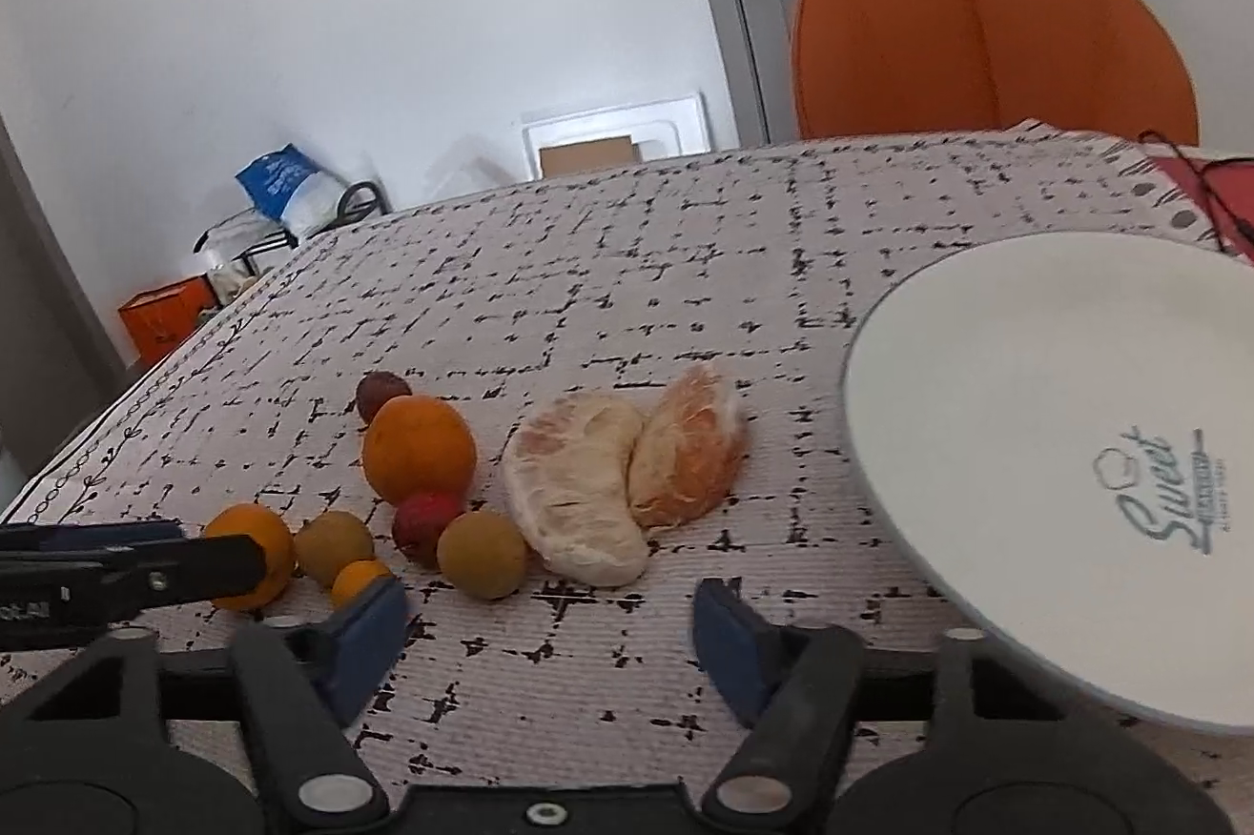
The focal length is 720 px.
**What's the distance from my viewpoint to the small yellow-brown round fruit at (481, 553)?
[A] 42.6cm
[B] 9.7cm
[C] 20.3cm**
[C]

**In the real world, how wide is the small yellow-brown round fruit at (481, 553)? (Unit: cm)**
2.7cm

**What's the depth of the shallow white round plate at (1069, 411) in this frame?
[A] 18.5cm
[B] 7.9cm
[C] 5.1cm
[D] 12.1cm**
[A]

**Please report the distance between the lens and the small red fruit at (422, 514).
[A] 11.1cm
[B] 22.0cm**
[B]

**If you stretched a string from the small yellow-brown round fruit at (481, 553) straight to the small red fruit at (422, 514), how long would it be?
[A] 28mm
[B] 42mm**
[A]

